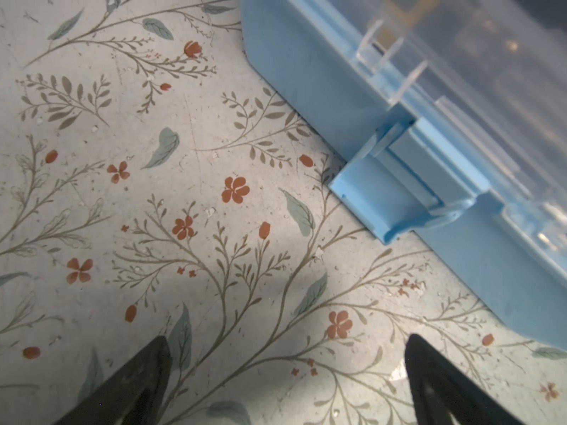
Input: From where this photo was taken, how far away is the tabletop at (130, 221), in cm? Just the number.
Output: 13.9
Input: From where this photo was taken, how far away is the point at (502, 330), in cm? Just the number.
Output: 14.4
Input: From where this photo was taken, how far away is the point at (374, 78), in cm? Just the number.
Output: 8.0
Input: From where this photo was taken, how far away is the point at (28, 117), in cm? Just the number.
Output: 14.4
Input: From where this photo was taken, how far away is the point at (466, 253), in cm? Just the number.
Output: 12.0
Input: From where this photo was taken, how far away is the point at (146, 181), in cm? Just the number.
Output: 14.3
